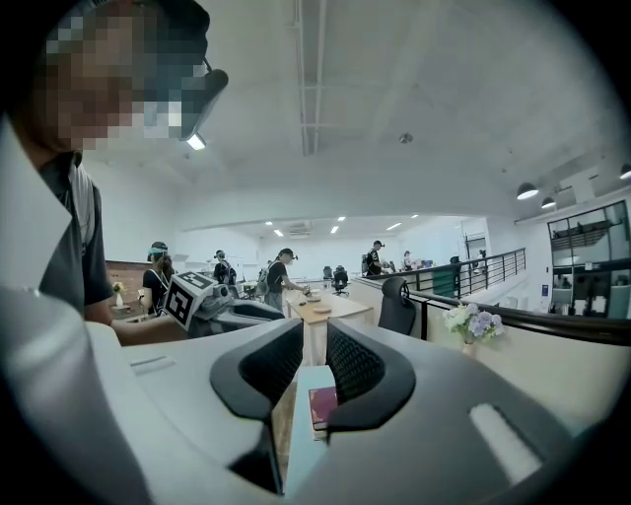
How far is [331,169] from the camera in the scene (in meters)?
2.562

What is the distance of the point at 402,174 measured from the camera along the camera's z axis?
2.543 m

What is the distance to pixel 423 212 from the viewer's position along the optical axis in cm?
256.5

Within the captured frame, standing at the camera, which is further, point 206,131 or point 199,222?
point 199,222

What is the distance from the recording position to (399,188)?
2.559 m

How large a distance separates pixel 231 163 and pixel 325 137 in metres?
1.912

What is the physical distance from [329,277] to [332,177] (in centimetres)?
367.3

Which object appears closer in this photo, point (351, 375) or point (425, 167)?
point (351, 375)

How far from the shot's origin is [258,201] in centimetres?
252.9

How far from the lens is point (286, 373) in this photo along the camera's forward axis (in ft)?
0.234

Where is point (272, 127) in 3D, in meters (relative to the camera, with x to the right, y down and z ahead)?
(-0.695, -1.837, 1.928)

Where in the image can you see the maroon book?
[322, 404]

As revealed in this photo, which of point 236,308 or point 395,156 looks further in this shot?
point 395,156

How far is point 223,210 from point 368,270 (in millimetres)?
3233

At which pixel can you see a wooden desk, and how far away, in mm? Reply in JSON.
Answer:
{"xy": [320, 308], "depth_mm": 1686}

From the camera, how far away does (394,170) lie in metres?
2.546

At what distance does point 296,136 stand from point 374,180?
1580mm

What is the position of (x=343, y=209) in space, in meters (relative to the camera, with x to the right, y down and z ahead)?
(0.470, -0.629, 2.574)

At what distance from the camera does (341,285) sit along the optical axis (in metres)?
5.213
